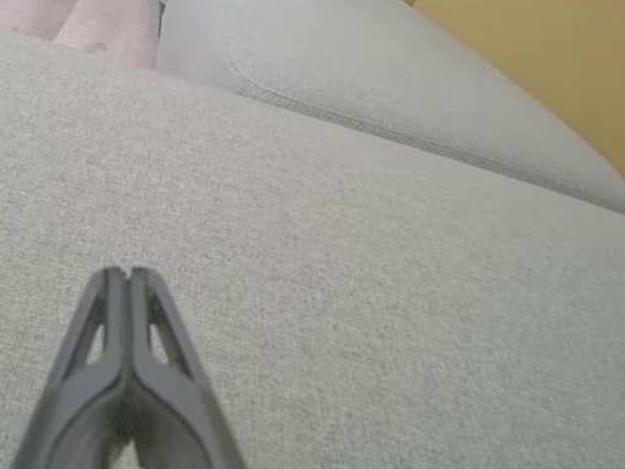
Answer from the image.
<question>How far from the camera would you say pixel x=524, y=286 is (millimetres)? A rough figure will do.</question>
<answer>It's about 356 millimetres away.</answer>
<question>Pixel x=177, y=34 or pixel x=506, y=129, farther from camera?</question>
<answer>Farther: pixel x=177, y=34</answer>
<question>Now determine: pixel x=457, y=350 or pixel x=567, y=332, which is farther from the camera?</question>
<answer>Pixel x=567, y=332.</answer>
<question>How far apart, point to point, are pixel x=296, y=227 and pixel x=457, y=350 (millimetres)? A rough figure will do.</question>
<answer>My estimate is 90 millimetres.</answer>
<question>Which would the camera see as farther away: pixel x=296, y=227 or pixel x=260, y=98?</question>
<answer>Pixel x=260, y=98, it's more distant.</answer>
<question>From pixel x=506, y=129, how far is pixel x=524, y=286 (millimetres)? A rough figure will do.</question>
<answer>Close to 477 millimetres.</answer>
